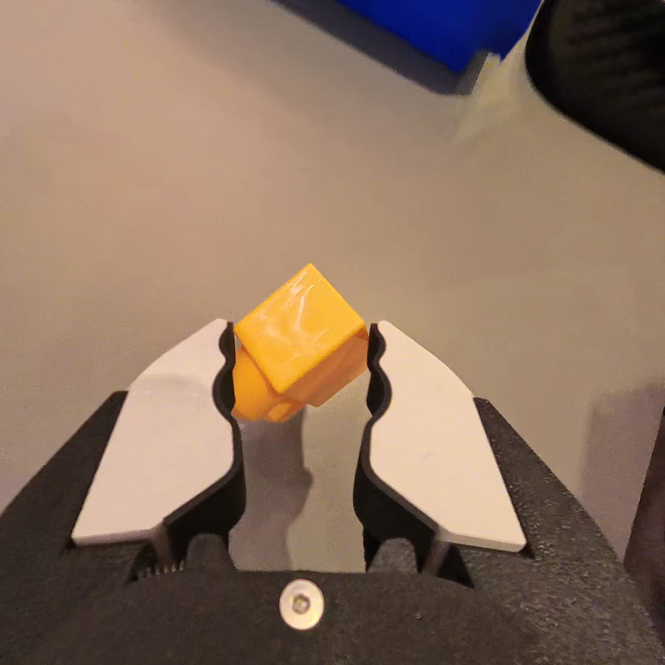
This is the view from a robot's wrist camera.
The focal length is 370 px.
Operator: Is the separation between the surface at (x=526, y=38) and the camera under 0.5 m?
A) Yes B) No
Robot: A
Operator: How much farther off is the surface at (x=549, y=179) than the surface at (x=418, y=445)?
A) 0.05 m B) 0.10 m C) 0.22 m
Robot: C
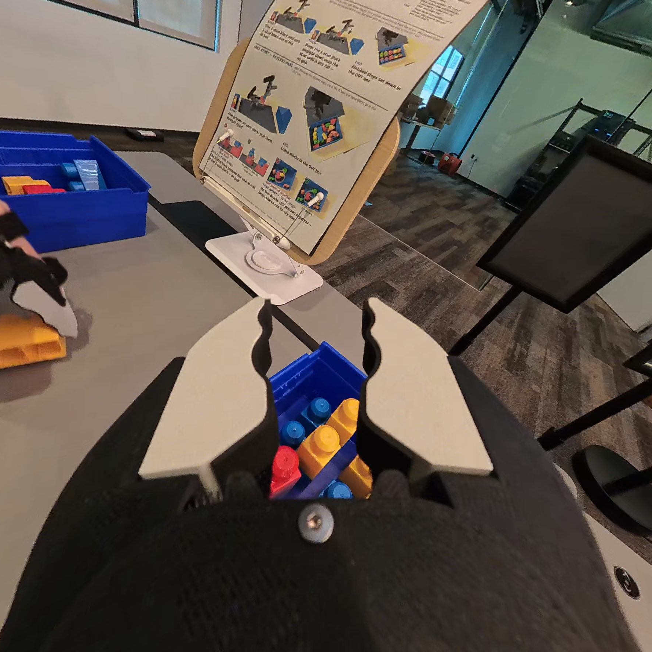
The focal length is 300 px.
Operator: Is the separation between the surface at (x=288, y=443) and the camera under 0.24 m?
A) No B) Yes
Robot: A
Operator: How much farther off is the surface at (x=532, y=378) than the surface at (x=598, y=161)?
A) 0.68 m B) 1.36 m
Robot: B
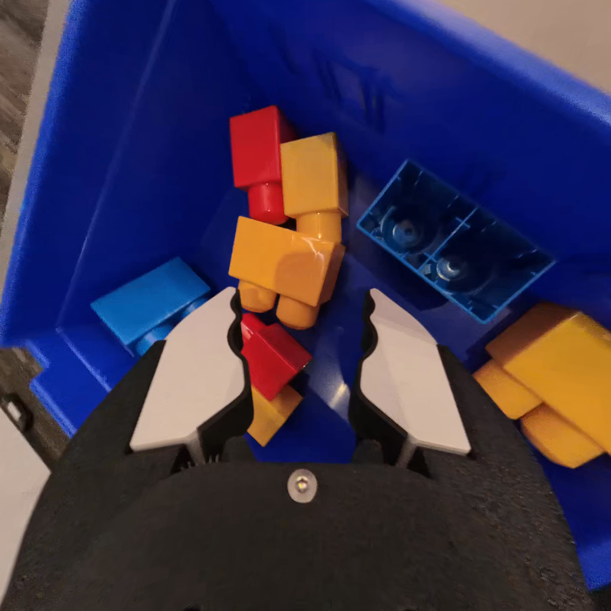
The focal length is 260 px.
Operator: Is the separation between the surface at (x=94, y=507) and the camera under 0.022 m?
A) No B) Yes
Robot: A
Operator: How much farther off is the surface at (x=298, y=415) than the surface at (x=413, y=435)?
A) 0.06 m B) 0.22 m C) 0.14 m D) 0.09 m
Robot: C
